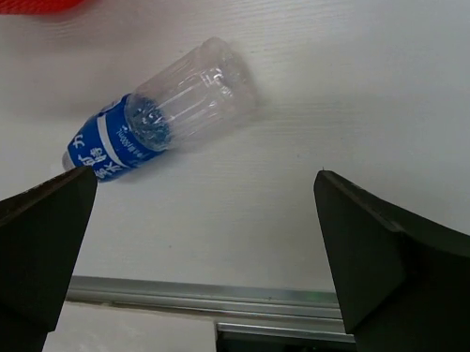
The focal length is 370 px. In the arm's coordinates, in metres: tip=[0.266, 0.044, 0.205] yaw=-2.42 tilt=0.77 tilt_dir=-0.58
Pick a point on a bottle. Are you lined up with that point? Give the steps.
Bottle: at (202, 95)
Where the gripper would land if lowered vertically: (265, 124)
Error right in the picture: about -0.059 m
Error up in the picture: about 0.024 m
Picture right, in the arm's axes = (cos(yaw), sin(yaw)) = (cos(-2.42), sin(-2.42)) = (-0.751, -0.661)
Picture up, in the arm's axes = (-sin(yaw), cos(yaw)) = (0.661, -0.751)
Move = error right * picture right + error up * picture up = -0.059 * (-0.751, -0.661) + 0.024 * (0.661, -0.751) = (0.060, 0.021) m
Target = tip + move = (0.266, 0.044) + (0.060, 0.021) = (0.326, 0.065) m
Distance to move = sqrt(0.060^2 + 0.021^2) = 0.064 m
Lined up (within 0.02 m)? 0.064 >= 0.02, so no
